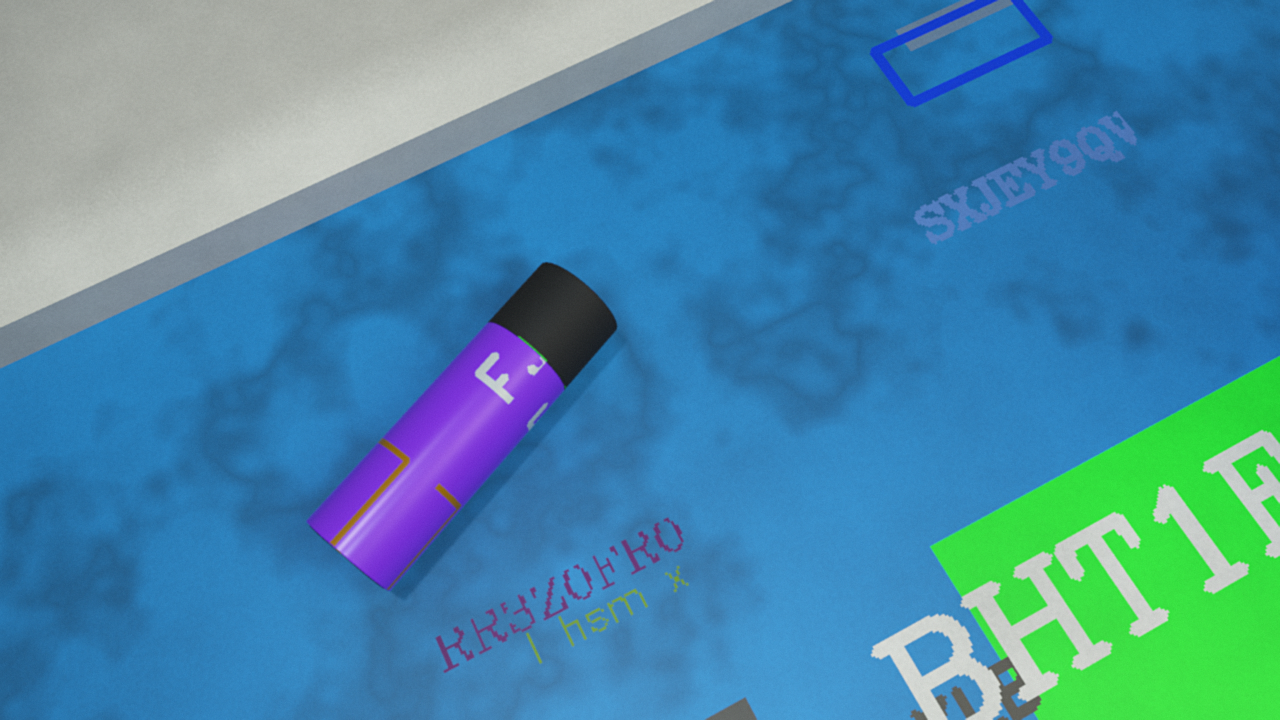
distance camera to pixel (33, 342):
22.9 cm.
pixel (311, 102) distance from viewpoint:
23.8 cm.
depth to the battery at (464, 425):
20.2 cm.
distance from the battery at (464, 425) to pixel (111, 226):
9.4 cm.
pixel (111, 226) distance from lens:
22.8 cm.
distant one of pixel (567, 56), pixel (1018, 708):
Pixel (567, 56).
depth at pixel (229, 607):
21.1 cm.
